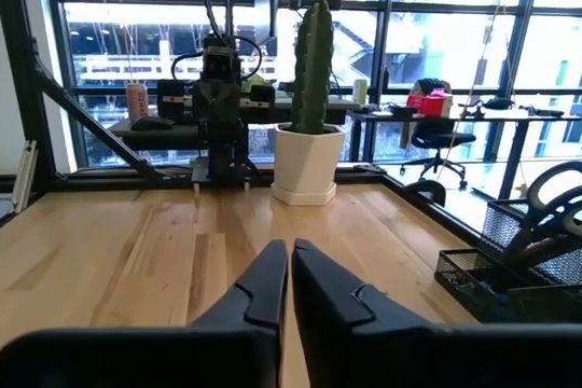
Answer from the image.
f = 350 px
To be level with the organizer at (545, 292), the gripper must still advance 18.8 centimeters.
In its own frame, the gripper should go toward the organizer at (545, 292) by 26.7 centimeters right and 15.1 centimeters down.
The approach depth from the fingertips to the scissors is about 20.5 centimeters.
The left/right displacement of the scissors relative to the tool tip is 27.5 centimeters right.
